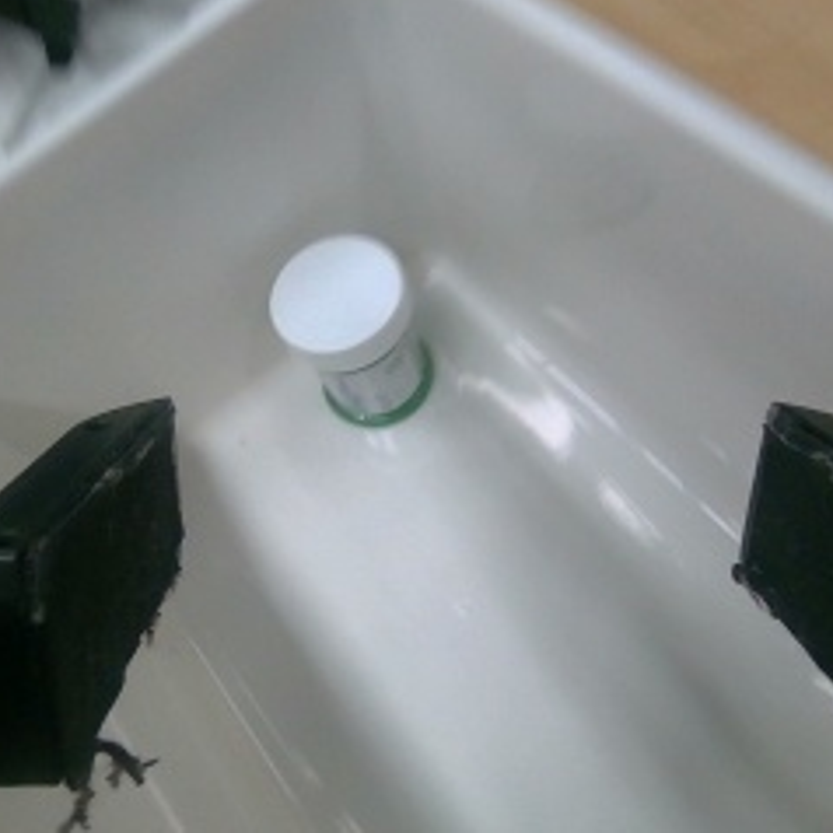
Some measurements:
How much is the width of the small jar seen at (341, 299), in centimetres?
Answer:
It's about 3.3 cm across.
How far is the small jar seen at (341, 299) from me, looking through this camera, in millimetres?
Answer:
Its depth is about 221 mm.
